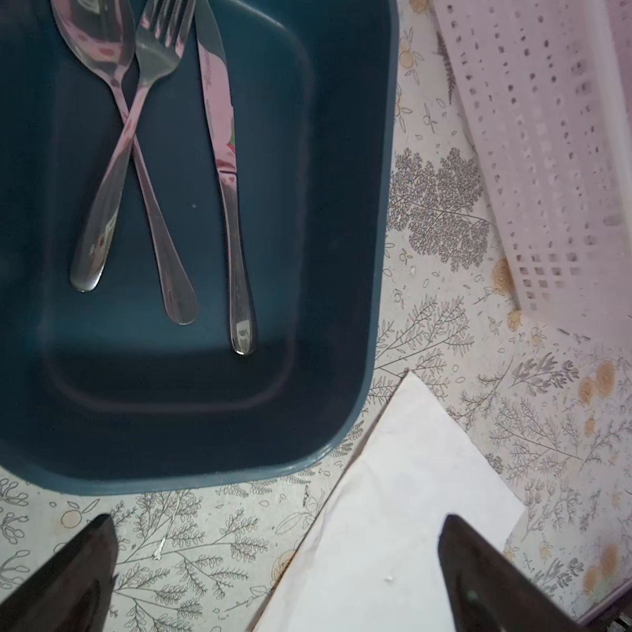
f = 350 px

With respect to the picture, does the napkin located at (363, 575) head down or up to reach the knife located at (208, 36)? up
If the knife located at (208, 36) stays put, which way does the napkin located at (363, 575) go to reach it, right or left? left
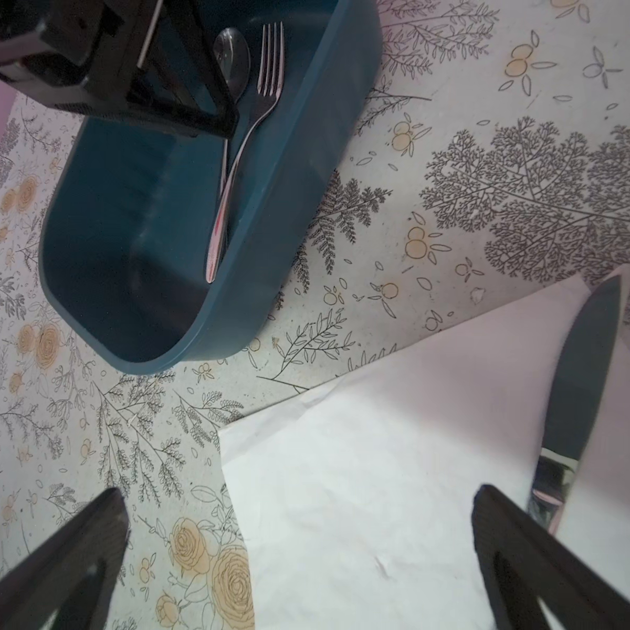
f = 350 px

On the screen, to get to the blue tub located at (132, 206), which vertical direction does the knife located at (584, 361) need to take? up
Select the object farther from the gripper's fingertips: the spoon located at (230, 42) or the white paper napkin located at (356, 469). spoon
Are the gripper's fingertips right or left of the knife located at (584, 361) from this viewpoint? left
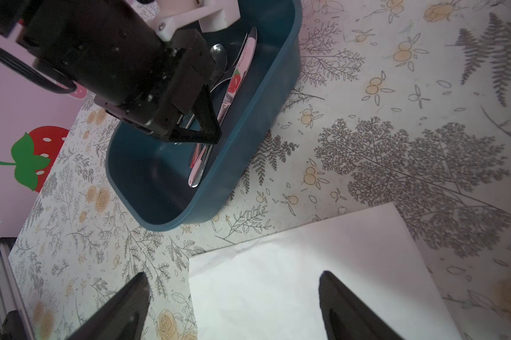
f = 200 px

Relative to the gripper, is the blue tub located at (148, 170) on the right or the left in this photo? left
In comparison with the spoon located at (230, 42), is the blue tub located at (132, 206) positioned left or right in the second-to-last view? left
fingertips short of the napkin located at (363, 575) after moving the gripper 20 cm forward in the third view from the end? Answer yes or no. no
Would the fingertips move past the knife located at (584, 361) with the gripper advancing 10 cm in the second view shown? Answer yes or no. yes
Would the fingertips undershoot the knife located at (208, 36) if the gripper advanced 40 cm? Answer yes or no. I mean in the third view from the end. no
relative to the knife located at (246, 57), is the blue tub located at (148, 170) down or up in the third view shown down
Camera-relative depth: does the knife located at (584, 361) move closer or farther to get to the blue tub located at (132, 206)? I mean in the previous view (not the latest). farther
